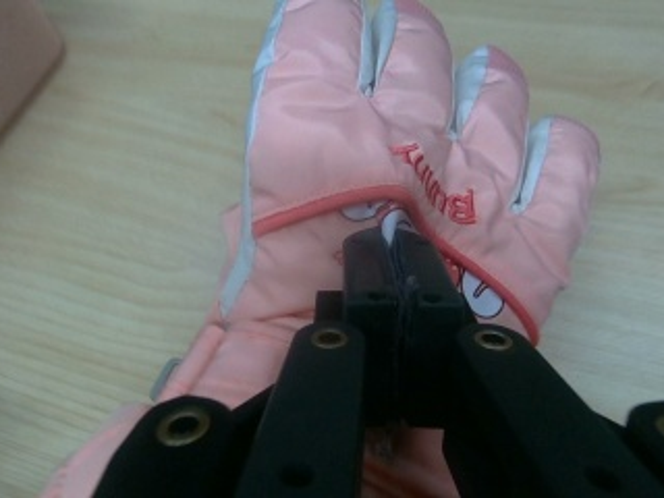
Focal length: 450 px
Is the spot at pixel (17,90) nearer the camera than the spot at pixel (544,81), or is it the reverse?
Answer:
That would be the spot at pixel (544,81).
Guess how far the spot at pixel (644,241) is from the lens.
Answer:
Estimated at 18.6 cm.
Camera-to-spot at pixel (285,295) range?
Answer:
Close to 10.4 cm.
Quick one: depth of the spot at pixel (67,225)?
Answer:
Depth: 23.3 cm.
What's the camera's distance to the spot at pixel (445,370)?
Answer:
7.7 cm from the camera.
